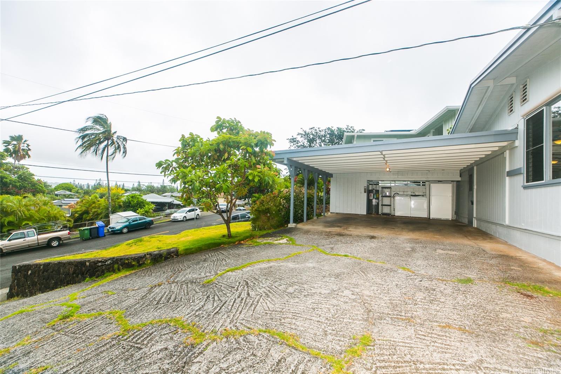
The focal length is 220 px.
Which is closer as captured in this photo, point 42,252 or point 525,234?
point 525,234

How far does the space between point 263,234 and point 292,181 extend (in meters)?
2.37

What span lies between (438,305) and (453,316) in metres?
0.23

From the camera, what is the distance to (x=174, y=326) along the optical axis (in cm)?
231

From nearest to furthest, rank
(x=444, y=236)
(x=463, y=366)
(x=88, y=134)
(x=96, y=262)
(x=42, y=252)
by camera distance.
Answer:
1. (x=463, y=366)
2. (x=96, y=262)
3. (x=444, y=236)
4. (x=42, y=252)
5. (x=88, y=134)

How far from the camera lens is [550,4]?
11.1 feet

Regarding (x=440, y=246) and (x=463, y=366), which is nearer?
(x=463, y=366)

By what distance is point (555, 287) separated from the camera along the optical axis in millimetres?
2965

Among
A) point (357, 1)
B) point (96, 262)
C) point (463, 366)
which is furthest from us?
point (96, 262)

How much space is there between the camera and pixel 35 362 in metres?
1.93

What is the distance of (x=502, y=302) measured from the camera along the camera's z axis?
261cm

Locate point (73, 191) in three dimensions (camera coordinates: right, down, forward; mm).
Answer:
(-48450, 944, 51625)

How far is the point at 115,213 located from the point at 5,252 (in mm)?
6912

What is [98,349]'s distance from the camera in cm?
203

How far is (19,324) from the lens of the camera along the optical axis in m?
2.81

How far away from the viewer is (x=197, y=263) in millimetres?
4621

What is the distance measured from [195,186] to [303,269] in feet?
11.7

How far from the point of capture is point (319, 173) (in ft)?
37.1

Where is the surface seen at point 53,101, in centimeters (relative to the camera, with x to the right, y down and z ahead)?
(-725, -274, 704)

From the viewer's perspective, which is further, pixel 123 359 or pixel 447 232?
pixel 447 232

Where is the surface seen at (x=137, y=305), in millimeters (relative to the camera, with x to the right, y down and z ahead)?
(-1877, 1555, 2898)

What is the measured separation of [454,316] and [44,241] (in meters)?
19.3

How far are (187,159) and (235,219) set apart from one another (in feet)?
36.0
